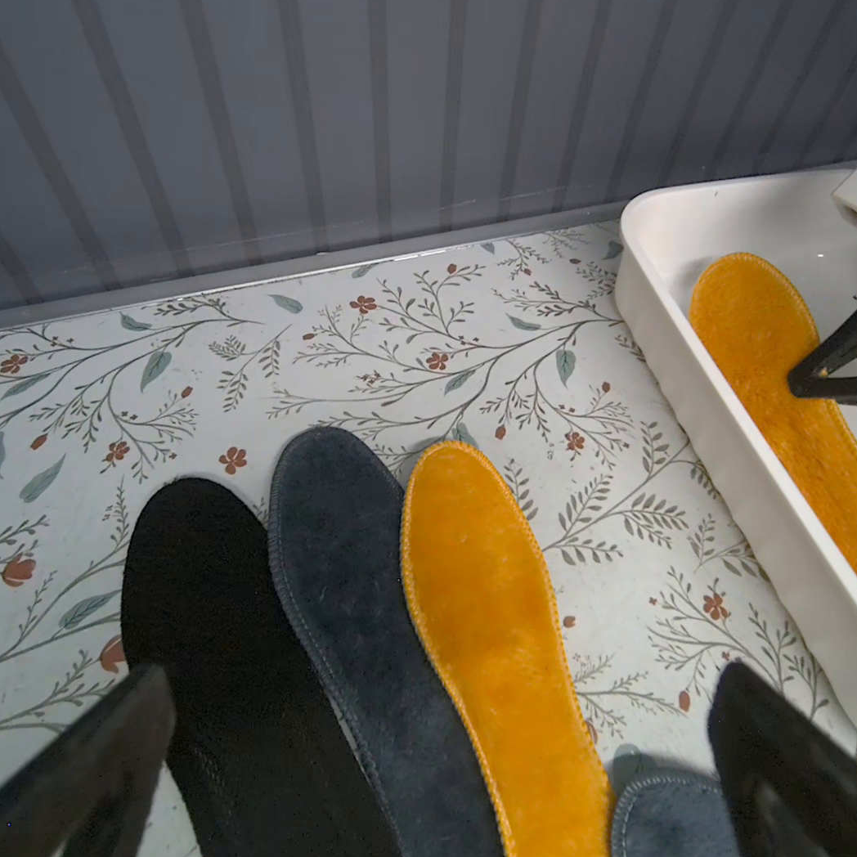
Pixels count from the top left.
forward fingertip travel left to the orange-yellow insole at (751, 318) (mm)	281
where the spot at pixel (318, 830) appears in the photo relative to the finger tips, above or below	below
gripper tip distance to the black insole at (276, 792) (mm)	193
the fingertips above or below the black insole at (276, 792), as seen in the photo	above
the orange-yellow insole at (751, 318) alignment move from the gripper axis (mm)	208 to the right / 42 down
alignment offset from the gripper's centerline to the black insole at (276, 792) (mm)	69 to the left / 165 down
